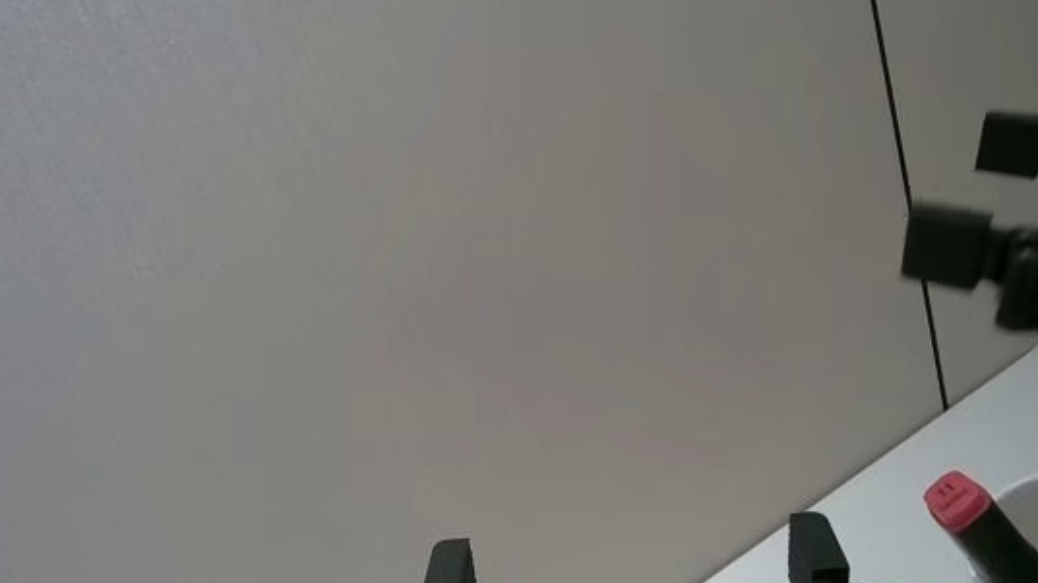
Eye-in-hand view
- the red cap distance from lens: 18.9 cm
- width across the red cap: 1.4 cm
